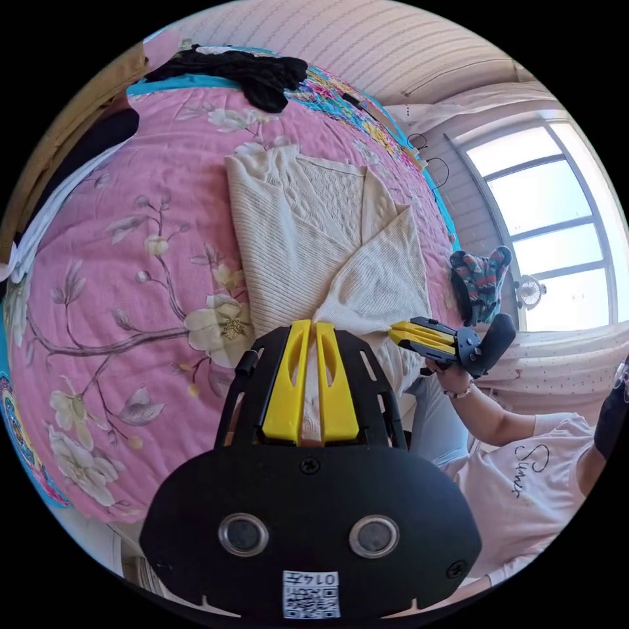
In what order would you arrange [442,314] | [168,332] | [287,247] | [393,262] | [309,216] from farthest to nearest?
1. [442,314]
2. [393,262]
3. [309,216]
4. [287,247]
5. [168,332]

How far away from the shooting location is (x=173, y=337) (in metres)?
0.160

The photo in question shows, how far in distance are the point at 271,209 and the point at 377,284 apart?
0.230m

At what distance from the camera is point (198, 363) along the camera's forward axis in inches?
6.89

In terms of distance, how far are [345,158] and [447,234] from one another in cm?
79.0

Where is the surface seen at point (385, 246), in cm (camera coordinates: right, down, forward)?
(15.8, -17.3, 39.4)

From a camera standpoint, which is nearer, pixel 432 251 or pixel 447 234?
pixel 432 251

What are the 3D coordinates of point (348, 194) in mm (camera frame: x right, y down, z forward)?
(73, -296, 369)

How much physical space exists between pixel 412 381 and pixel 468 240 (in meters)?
1.650

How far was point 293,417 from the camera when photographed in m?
0.065

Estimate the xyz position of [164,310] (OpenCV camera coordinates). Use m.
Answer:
(-0.161, -0.011, 0.155)

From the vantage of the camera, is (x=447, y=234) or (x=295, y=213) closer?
(x=295, y=213)

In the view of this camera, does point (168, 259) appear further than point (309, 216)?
No

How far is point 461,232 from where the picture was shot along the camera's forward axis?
4.192 feet

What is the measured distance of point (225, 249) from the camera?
0.200 m

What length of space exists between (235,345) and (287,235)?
0.531ft

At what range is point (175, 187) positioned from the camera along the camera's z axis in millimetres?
161

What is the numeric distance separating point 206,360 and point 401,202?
692 millimetres

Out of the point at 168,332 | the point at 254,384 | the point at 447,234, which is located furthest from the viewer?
the point at 447,234

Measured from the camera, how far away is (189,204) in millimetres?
174

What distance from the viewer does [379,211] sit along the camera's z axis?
40.6cm

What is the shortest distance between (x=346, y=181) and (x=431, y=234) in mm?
496

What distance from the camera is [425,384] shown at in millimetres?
572
